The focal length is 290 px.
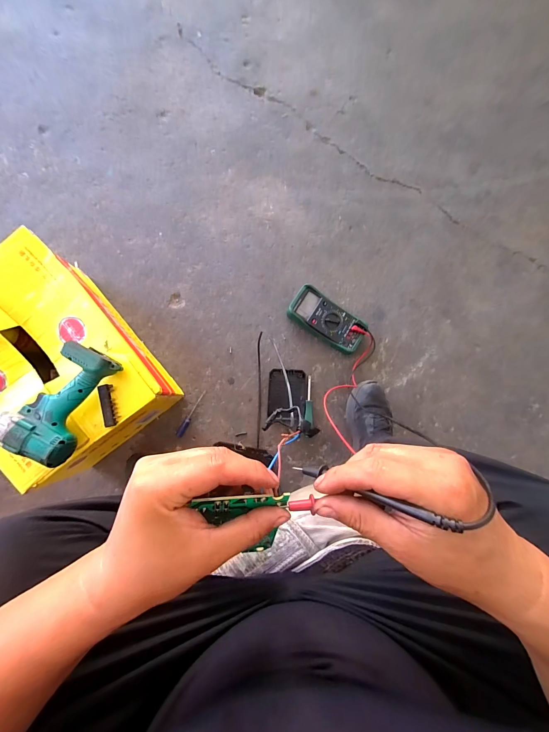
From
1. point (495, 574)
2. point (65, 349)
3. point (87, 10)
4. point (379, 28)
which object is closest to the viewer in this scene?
point (495, 574)

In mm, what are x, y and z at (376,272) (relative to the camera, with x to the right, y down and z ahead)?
(283, -261, 808)

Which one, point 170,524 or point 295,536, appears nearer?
point 170,524

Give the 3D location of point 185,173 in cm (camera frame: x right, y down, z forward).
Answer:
(-24.2, -52.8, 79.4)

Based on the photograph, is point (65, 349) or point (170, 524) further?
point (65, 349)

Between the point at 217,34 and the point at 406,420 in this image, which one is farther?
the point at 217,34

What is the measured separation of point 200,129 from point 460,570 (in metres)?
1.058

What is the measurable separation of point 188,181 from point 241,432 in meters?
0.689

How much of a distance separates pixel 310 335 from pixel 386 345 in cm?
20.5

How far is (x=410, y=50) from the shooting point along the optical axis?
90.4 cm

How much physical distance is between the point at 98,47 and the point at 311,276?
87.6 centimetres

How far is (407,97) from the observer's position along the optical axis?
0.877 m

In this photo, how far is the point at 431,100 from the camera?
887mm

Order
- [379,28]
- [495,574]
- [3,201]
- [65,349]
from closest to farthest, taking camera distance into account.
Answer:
[495,574] < [65,349] < [3,201] < [379,28]

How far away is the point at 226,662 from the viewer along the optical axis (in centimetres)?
25.9

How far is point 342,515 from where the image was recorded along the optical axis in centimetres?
20.1

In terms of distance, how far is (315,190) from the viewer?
0.819m

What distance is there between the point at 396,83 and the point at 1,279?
1.165 meters

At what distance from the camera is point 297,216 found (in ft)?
2.647

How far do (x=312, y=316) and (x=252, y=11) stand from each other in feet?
3.147

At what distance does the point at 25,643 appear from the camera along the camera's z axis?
0.586ft

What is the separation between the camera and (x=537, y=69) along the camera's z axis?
0.911 metres

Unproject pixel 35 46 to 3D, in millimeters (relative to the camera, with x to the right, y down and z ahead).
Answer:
(-653, -875, 795)
